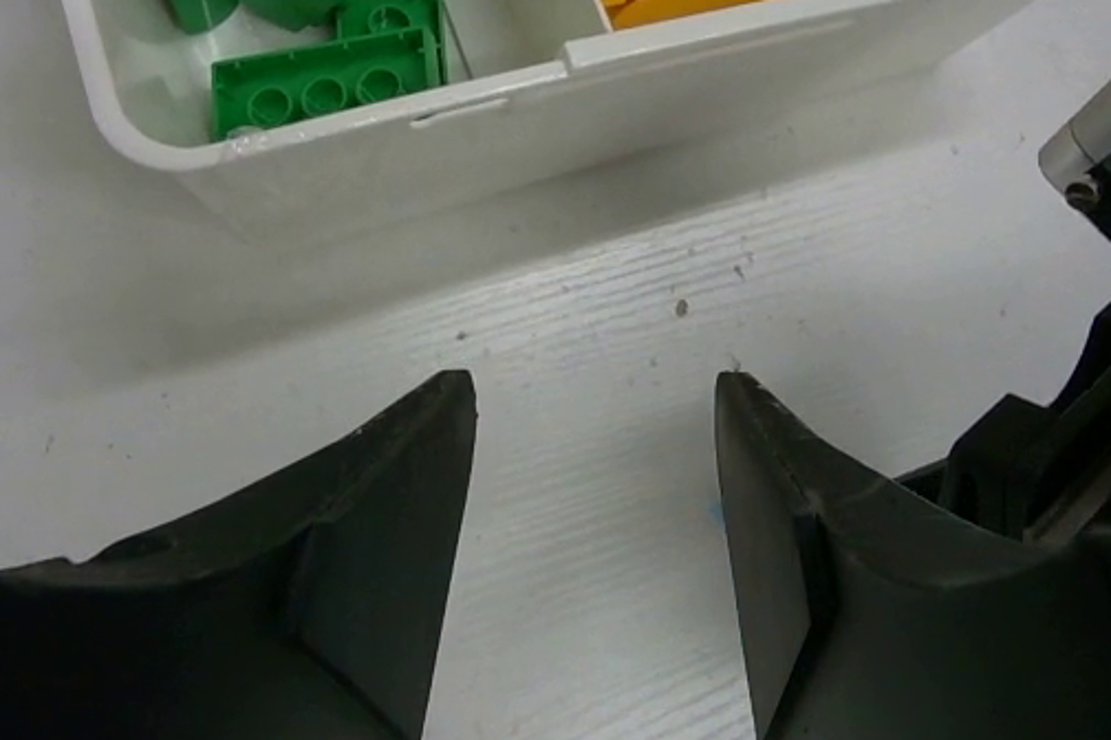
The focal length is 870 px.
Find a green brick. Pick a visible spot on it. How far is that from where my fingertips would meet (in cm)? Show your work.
Where the fingertips would meet: pixel (606, 390), depth ≈ 14.9 cm
Green brick: pixel (265, 91), depth ≈ 24.1 cm
Forward = object depth - fingertip depth = 24.1 - 14.9 = 9.2 cm
Right of the fingertips ≈ -9.9 cm
Down from the fingertips ≈ -7.4 cm
Total distance = √(forward² + right² + down²) = √(9.2² + (-9.9)² + (-7.4)²) = 15.4 cm
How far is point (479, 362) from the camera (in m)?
0.26
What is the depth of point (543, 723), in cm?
23.8
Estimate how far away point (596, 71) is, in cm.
18.8
